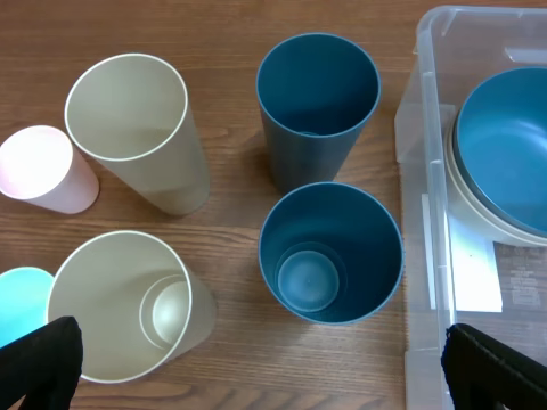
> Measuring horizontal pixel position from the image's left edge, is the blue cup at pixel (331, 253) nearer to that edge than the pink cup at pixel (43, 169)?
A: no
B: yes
A
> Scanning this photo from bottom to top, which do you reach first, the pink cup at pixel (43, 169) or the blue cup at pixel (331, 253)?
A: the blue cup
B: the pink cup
A
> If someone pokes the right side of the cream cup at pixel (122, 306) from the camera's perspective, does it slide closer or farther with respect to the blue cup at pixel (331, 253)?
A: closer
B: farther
B
